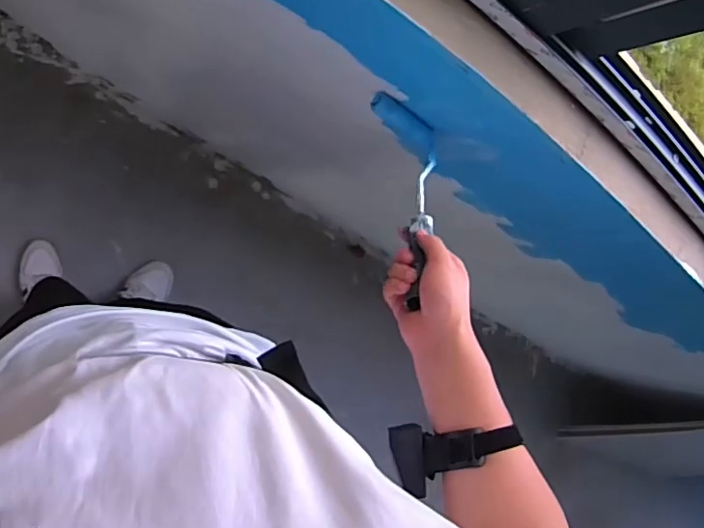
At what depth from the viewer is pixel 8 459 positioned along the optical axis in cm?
27.1

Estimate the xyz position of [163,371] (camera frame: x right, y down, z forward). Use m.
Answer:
(-0.125, 0.078, 0.393)

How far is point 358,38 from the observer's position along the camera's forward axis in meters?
0.621

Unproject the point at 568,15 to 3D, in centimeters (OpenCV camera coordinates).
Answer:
(23.4, -24.2, 55.3)

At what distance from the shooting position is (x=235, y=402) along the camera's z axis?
38.6 cm

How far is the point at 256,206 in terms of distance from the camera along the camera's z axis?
4.999ft

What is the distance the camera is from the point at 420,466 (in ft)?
1.689

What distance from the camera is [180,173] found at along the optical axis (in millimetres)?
1433

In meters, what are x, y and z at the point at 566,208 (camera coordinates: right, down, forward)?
(0.304, -0.065, 0.806)

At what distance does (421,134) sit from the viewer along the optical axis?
2.504 ft

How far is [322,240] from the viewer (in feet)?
5.233

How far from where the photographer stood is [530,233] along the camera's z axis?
97.3 centimetres
